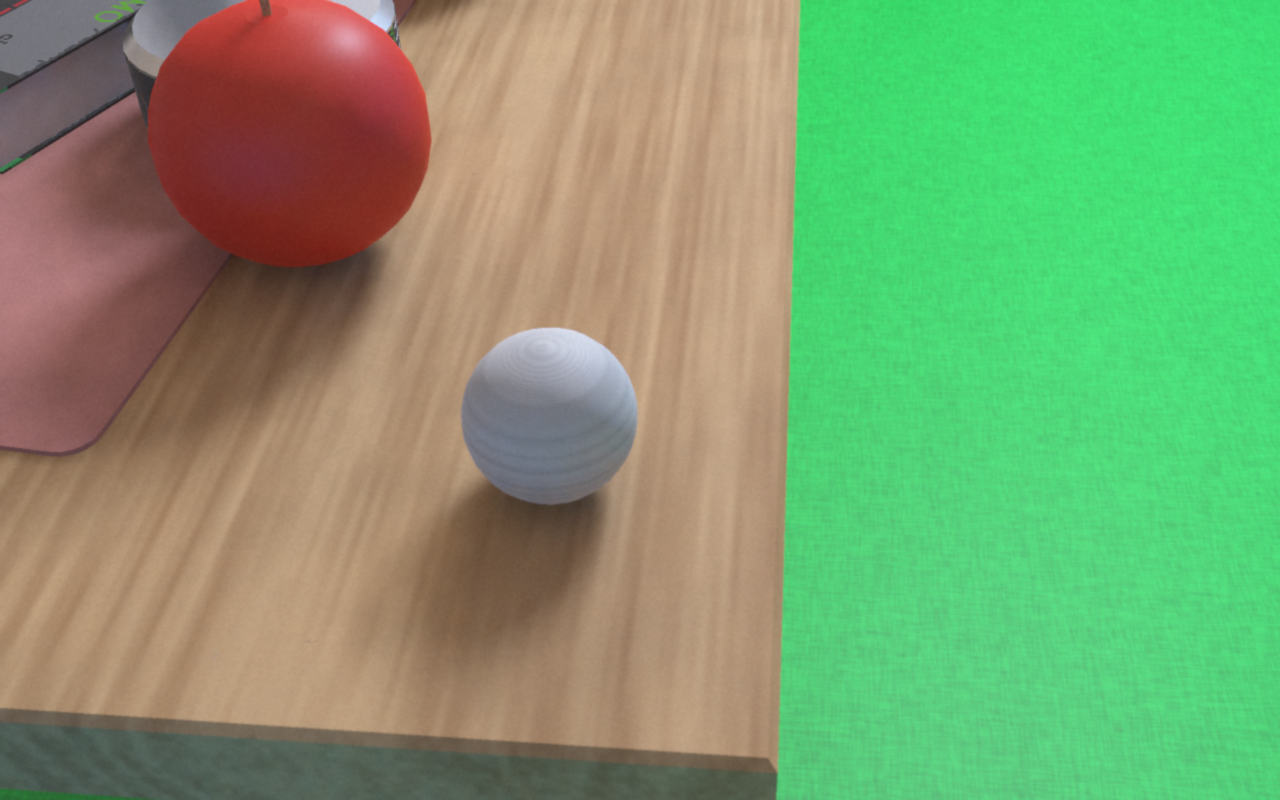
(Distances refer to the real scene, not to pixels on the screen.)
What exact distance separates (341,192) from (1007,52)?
5.323 feet

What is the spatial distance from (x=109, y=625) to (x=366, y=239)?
0.13 meters

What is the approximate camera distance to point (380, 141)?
1.189 feet

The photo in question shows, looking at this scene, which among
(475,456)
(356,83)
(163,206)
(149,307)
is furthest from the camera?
(163,206)

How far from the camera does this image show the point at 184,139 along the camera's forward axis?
0.35m

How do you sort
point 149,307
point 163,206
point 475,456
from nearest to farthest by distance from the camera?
point 475,456 → point 149,307 → point 163,206

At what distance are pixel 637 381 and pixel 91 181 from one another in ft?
0.65

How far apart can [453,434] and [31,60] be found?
0.696 ft

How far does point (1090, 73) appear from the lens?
178.2cm

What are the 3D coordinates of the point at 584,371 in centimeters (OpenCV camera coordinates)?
(-1.2, -0.6, 30.3)

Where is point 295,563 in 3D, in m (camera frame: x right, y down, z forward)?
(-0.077, 0.036, 0.313)

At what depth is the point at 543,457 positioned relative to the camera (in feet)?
0.98

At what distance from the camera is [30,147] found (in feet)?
1.47

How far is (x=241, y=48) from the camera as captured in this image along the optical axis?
0.35 meters

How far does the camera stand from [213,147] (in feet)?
1.15

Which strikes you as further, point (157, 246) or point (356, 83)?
point (157, 246)

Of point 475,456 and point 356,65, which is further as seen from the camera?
point 356,65

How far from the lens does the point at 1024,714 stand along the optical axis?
1046 mm

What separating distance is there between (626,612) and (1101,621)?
2.953ft

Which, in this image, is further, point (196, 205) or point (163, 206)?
point (163, 206)

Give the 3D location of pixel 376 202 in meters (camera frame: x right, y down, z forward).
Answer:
(-0.069, -0.052, 0.369)

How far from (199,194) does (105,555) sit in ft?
0.32

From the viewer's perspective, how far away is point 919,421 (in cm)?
129.5
